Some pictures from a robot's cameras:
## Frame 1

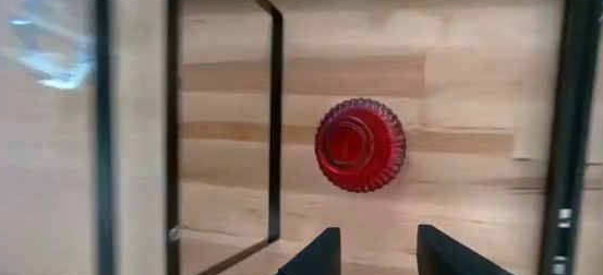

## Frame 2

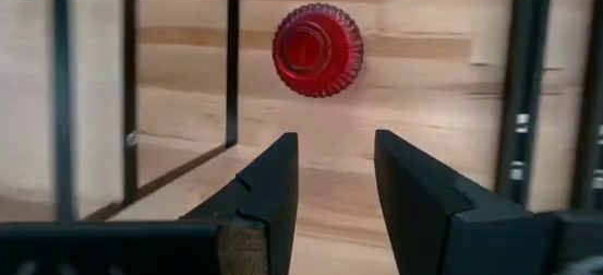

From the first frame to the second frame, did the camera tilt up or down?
down
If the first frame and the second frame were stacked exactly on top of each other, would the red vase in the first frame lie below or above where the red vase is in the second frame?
below
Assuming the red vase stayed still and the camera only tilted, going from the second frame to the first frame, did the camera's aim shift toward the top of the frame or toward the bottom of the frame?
toward the top of the frame
